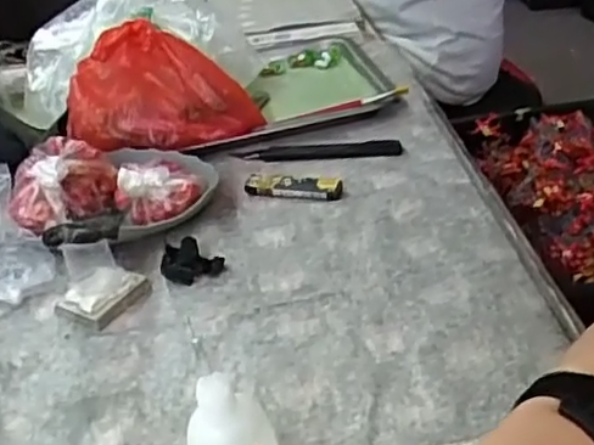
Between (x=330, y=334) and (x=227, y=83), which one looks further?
(x=227, y=83)

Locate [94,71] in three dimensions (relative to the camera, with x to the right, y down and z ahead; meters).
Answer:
(-0.172, -0.129, 0.619)

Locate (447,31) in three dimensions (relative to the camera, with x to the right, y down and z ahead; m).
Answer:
(0.237, -0.303, 1.121)

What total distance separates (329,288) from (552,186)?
533mm

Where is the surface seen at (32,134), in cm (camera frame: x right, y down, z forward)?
(-23.4, -7.8, 64.9)

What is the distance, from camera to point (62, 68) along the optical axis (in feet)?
2.28

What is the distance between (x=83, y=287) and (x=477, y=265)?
10.41 inches

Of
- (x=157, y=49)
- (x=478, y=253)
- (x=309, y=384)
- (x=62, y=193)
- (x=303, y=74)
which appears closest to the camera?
(x=309, y=384)

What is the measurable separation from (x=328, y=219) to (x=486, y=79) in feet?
2.53

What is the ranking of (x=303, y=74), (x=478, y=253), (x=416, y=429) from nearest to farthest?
(x=416, y=429) → (x=478, y=253) → (x=303, y=74)

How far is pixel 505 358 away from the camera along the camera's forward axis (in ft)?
1.32

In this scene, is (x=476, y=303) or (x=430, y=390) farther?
(x=476, y=303)

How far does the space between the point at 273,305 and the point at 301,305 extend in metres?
0.02

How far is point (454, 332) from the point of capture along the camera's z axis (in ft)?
1.40

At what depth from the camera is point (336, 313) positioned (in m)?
0.46

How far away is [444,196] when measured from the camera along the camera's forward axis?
21.49 inches

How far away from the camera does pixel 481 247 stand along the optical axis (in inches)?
19.25

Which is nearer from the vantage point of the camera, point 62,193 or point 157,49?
point 62,193

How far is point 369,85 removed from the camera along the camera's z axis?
714mm

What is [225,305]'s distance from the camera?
47.8cm

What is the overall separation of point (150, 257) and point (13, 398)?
0.15m

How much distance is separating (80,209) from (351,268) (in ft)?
0.70

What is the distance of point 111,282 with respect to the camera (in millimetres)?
501
